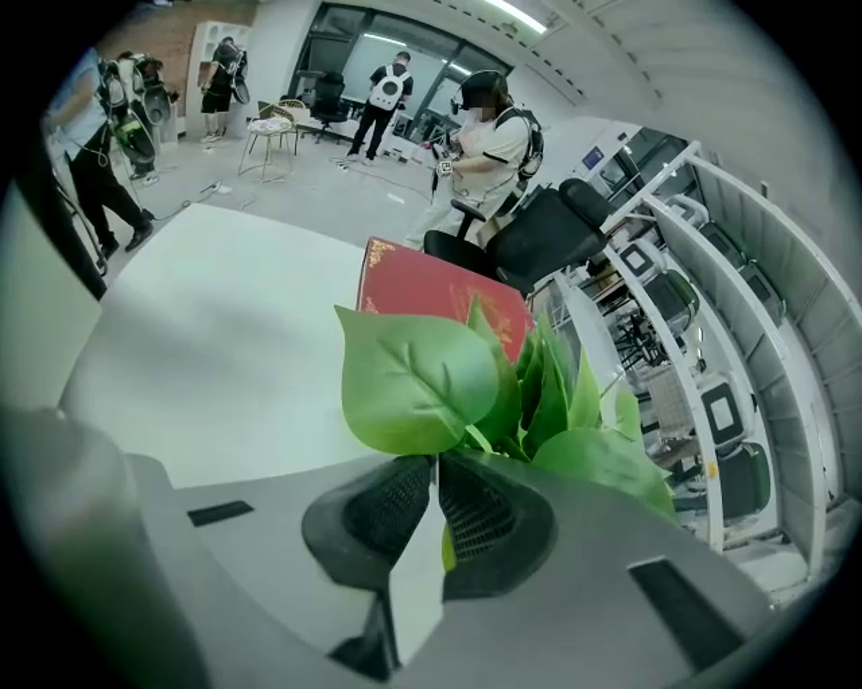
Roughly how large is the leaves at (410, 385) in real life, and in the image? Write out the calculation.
Real size: about 7.8 cm
Edges: (342, 378), (498, 394)
Apparent size = sqrt((498 - 342)^2 + (394 - 378)^2) = 157 px
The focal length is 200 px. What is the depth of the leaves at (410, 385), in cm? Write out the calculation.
Distance = focal length * real size / apparent size = 200 * 7.8 / 157 = 9.9 cm
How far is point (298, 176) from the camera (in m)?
1.688
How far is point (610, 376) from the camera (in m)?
0.983
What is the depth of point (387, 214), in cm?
199.6
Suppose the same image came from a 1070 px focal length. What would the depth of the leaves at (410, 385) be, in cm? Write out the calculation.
Distance = focal length * real size / apparent size = 1070 * 7.8 / 157 = 53.2 cm
